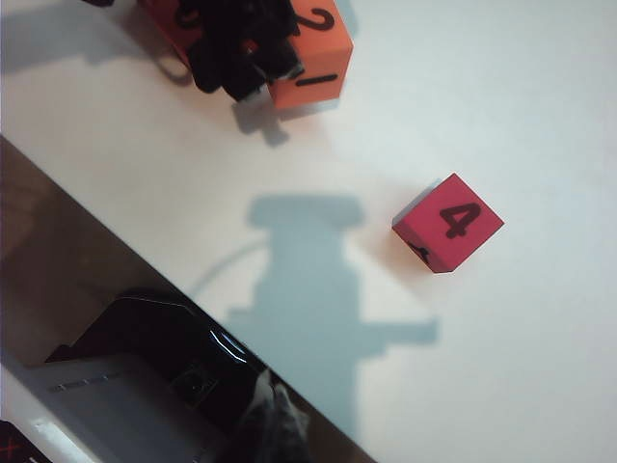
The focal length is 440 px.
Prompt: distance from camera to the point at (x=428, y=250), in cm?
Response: Measured from the camera, the point at (x=428, y=250) is 31.4 cm away.

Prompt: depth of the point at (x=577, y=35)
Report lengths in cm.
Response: The distance from the camera to the point at (x=577, y=35) is 37.4 cm.

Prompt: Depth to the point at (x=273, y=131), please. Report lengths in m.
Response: Relative to the camera, the point at (x=273, y=131) sits at a depth of 0.369 m.

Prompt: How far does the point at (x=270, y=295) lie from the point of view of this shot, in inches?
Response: Along the camera's viewing axis, the point at (x=270, y=295) is 13.9 in out.

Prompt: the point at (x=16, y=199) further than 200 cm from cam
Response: no

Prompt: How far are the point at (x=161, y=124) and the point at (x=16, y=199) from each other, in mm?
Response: A string stretched from the point at (x=161, y=124) to the point at (x=16, y=199) would measure 978 mm.

